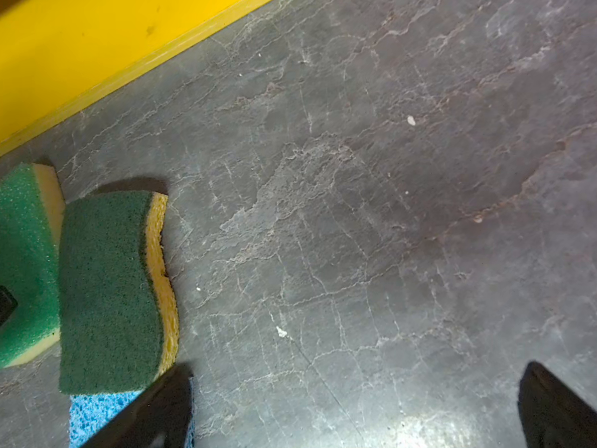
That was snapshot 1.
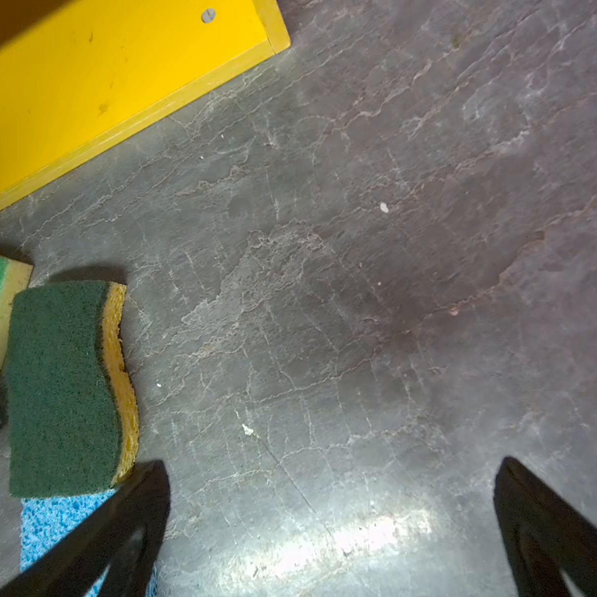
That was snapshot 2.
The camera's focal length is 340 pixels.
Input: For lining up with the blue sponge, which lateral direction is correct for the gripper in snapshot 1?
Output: left
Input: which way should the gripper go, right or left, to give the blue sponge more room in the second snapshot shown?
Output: right
